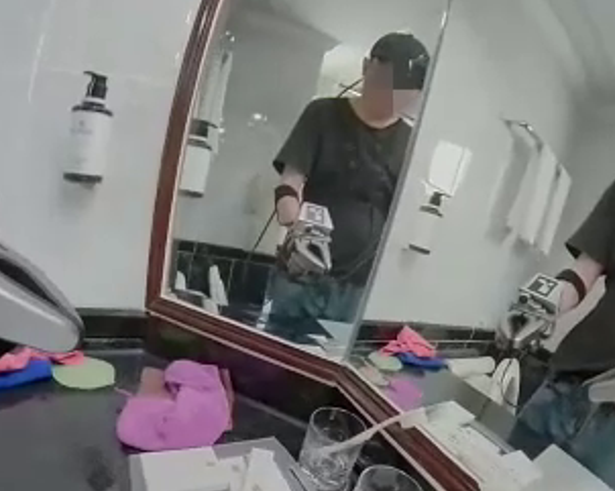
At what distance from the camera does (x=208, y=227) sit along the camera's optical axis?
0.679m

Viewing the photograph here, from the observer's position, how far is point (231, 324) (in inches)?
19.16

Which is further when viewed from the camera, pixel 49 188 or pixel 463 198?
pixel 463 198

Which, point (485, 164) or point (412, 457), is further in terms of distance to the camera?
point (485, 164)

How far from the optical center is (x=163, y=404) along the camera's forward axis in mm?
363

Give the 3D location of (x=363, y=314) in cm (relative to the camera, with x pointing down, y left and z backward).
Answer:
(9.7, -8.2, -43.3)

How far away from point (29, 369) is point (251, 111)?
0.654 metres

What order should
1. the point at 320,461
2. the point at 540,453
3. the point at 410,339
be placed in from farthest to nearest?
the point at 410,339 → the point at 540,453 → the point at 320,461

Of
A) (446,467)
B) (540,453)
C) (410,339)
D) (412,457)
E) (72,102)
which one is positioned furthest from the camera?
(410,339)

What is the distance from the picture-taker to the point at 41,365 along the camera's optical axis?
38.5 cm

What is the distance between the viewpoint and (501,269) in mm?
1175

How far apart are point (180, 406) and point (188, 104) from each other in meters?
0.486

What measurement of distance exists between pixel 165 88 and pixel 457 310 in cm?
109.8

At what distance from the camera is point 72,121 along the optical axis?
15.63 inches

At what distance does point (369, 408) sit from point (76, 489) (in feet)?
1.243

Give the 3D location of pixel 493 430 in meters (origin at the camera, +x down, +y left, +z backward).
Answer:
(0.392, -0.443, -0.554)

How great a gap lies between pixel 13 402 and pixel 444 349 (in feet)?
4.255

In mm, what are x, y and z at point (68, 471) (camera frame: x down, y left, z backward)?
(242, 291, -234)

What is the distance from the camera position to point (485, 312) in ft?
3.940

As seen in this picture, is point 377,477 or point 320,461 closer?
point 377,477

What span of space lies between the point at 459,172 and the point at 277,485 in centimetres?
94.4

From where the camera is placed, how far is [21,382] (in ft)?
1.137

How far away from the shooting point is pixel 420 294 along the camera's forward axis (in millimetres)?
942
